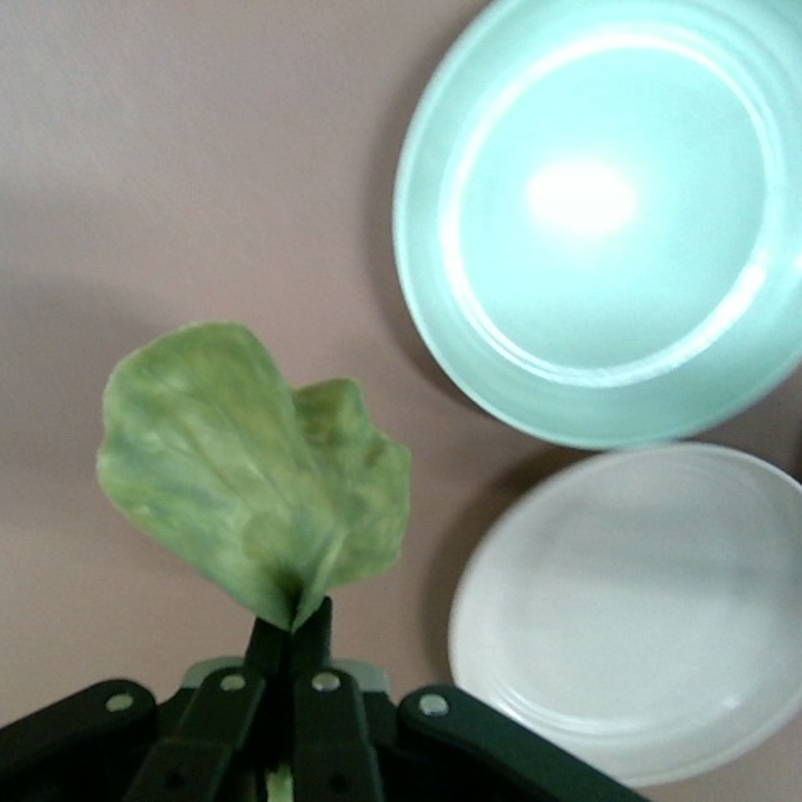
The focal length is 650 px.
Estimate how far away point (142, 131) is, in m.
0.27
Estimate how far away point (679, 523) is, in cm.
31.7
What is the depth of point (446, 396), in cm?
30.6
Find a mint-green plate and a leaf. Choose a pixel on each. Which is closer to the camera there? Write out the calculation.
Mint-green plate: pixel (629, 196), depth ~ 27.4 cm
Leaf: pixel (269, 483), depth ~ 14.1 cm
Depths: 14.1 < 27.4
Closer: leaf
